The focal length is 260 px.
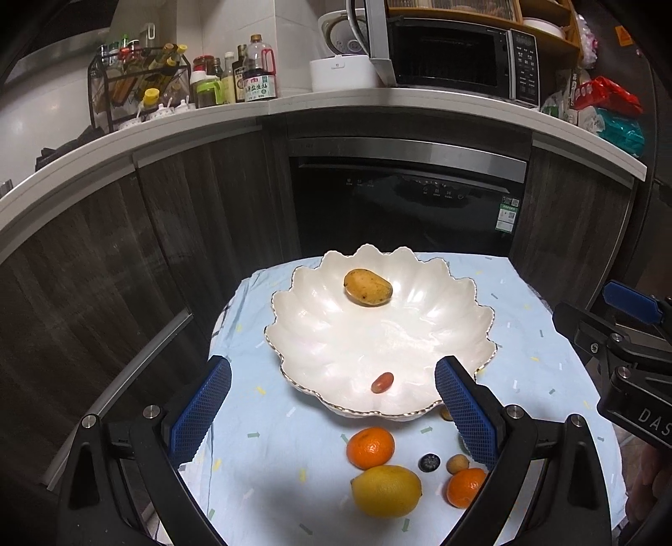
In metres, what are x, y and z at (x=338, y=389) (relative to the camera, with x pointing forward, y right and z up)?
(0.277, 0.006, -0.118)

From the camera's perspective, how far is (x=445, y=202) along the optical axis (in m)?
0.52

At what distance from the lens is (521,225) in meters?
0.46

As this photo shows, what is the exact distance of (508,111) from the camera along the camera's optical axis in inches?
12.44

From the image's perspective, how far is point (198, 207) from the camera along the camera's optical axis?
0.47m

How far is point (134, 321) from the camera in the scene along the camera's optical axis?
37.4 cm

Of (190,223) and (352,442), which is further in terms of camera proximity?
(190,223)

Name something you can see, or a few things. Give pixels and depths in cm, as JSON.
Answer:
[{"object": "small tan fruit", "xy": [458, 463], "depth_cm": 18.7}, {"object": "dark dishwasher", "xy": [408, 202], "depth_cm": 56.5}, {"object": "white scalloped bowl", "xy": [378, 336], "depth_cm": 34.5}, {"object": "yellow mango", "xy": [368, 287], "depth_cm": 37.4}, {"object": "dark berry", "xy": [429, 463], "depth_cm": 19.9}, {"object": "pale blue cloth", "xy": [269, 441], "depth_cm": 23.7}]

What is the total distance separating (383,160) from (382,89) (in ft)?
0.56

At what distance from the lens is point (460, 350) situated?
11.59 inches

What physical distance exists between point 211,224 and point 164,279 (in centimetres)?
16.2

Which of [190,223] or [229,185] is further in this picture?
[229,185]

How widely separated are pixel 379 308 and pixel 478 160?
379 millimetres

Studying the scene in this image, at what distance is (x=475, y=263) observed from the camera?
0.46 meters

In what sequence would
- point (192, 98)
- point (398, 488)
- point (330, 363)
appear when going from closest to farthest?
point (398, 488) → point (330, 363) → point (192, 98)

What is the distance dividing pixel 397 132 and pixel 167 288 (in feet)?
1.90

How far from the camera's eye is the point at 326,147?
0.56 m

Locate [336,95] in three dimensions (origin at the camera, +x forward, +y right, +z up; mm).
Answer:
(446, 7, 410)
